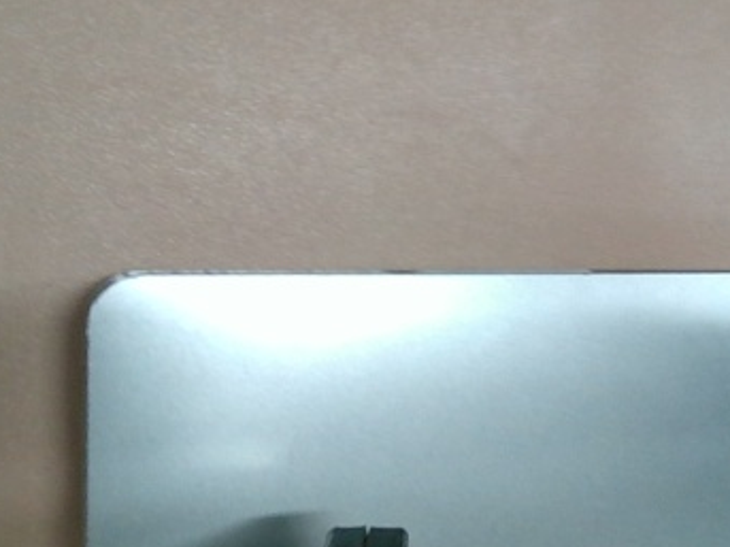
distance from camera to the lid at (x=541, y=426): 21.1 cm
shallower of the spot at pixel (x=579, y=371) and the spot at pixel (x=18, y=390): the spot at pixel (x=18, y=390)
the spot at pixel (x=254, y=50) distance from lens: 18.3 cm
distance camera to the spot at pixel (x=86, y=47): 16.9 cm
camera-to-spot at pixel (x=728, y=13) distance: 23.6 cm
